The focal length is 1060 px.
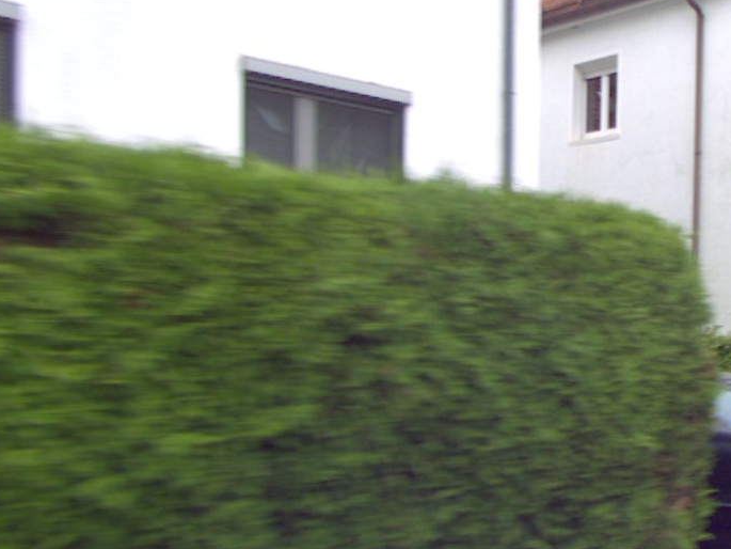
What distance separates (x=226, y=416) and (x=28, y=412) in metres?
0.58

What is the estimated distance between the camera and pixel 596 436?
14.5 ft

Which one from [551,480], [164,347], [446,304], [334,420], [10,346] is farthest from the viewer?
[551,480]

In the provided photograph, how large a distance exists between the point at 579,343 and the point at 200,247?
171cm

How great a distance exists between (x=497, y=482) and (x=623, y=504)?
0.86 m

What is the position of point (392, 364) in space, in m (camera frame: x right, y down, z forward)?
(0.10, 0.30, 3.70)

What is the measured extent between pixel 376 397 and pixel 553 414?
3.05 feet

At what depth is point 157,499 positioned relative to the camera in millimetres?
3284

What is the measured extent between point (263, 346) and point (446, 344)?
736 mm

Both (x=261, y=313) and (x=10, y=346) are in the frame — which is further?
(x=261, y=313)

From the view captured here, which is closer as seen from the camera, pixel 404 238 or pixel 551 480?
pixel 404 238

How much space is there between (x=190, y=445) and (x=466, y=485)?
1.17 metres

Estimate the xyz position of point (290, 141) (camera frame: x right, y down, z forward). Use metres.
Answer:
(-0.62, -1.12, 9.86)

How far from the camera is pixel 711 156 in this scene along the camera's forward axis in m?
17.2

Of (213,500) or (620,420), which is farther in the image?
(620,420)

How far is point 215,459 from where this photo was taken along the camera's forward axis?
3.40 metres

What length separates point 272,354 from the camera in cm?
350

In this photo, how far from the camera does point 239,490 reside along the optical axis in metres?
3.48

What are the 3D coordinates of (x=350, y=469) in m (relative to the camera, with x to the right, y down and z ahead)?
(-0.05, 0.65, 3.70)

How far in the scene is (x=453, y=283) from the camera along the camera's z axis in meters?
3.98

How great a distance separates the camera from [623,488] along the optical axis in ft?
15.2

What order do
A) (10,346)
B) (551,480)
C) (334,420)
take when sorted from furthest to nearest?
(551,480) → (334,420) → (10,346)

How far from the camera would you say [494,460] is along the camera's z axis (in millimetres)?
4075
